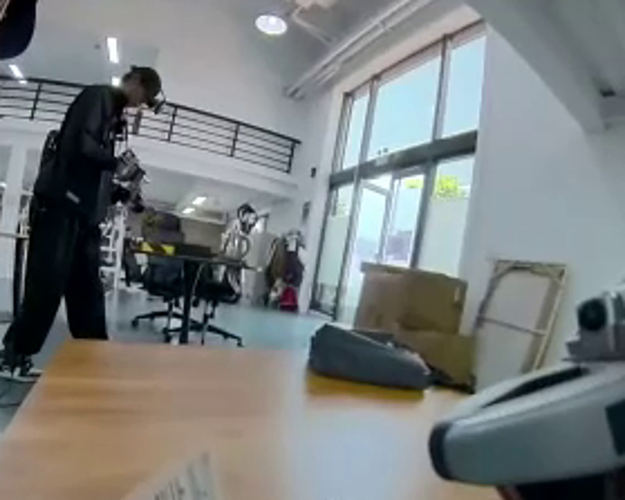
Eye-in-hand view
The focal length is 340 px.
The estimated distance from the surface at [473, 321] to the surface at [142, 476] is 313 centimeters.
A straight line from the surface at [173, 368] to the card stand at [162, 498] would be 61 centimeters long.
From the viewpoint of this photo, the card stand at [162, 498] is 13 centimeters away.
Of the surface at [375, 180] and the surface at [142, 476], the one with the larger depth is the surface at [375, 180].
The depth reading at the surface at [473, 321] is 289 centimeters.
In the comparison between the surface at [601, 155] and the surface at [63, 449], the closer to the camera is the surface at [63, 449].
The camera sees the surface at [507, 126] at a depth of 309 centimeters.
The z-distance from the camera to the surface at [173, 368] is 68 centimeters.
